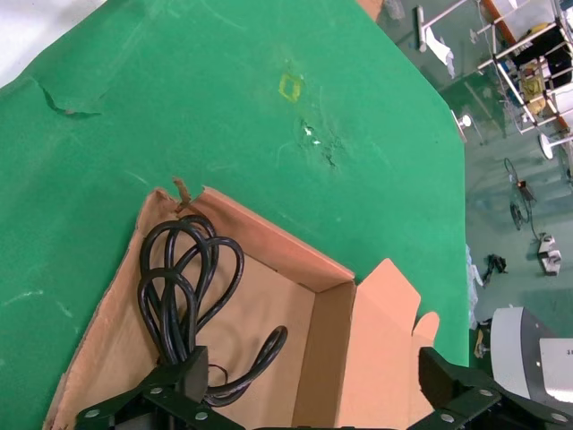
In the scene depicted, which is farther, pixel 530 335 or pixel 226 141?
pixel 530 335

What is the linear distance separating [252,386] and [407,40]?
10.574 feet

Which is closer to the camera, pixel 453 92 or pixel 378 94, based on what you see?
pixel 378 94

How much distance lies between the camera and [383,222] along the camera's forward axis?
50.0cm

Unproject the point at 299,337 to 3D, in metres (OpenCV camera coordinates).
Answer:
(0.011, 0.121, 0.353)

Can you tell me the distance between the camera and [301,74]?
472mm

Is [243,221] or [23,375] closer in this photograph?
[23,375]

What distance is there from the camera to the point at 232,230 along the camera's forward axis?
306mm

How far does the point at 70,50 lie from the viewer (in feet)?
0.867

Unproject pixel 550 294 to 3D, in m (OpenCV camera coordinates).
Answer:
(2.452, 0.723, 3.249)

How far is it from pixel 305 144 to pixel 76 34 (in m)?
0.257

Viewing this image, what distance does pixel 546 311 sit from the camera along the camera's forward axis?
10.065 ft

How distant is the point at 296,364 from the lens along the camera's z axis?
1.127 feet

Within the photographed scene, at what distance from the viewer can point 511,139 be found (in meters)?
3.854

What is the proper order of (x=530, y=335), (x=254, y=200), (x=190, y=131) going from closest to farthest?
(x=190, y=131)
(x=254, y=200)
(x=530, y=335)

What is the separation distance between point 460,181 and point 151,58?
0.612 meters

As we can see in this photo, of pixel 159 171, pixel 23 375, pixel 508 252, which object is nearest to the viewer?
pixel 23 375

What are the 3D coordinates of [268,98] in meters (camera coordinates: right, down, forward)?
(-0.024, -0.141, 0.419)

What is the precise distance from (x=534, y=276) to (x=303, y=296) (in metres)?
3.570

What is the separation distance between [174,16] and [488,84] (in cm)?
443.1

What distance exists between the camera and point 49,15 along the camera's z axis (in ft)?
0.949

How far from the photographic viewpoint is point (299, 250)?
319mm

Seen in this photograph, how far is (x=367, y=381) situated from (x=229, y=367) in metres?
0.144
